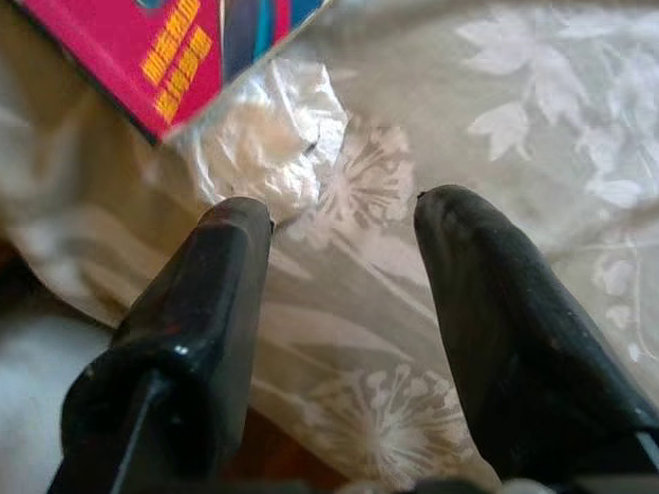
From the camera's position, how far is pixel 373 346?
180 mm

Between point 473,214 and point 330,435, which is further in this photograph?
point 330,435

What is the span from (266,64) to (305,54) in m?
0.016

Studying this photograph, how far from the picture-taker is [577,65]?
7.36 inches

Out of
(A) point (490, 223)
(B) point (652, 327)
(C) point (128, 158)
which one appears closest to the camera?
(A) point (490, 223)

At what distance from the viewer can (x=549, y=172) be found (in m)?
0.189

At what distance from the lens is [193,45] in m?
0.125

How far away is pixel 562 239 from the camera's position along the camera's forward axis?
0.195m

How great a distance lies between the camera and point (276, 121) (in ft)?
0.463

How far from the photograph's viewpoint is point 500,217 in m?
0.077

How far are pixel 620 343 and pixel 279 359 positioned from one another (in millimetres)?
172

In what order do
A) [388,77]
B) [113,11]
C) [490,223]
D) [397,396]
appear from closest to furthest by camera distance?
[490,223]
[113,11]
[388,77]
[397,396]

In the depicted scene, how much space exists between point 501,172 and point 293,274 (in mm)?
99

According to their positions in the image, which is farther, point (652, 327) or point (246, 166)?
point (652, 327)

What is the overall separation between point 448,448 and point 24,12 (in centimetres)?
21.7

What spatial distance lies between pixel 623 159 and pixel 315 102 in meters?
0.157

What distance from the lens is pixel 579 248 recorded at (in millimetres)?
199

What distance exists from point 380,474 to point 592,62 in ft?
0.698

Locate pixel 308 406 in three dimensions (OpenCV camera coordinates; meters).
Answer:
(-0.009, 0.072, 0.192)

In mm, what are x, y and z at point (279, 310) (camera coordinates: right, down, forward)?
(-20, 26, 173)

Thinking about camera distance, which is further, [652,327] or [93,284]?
[652,327]

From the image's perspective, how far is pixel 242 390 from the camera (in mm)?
72

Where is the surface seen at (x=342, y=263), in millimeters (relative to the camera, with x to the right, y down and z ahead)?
(5, 6, 166)
